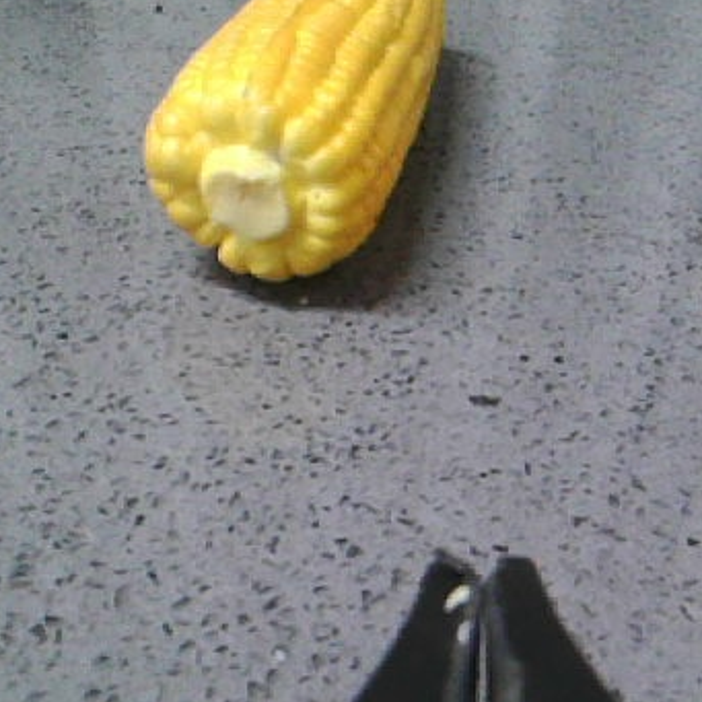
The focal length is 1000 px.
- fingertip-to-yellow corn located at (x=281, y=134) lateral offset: 3.9 cm left
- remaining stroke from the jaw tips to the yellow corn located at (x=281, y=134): 10.3 cm
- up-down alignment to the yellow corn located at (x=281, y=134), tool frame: 4.2 cm up
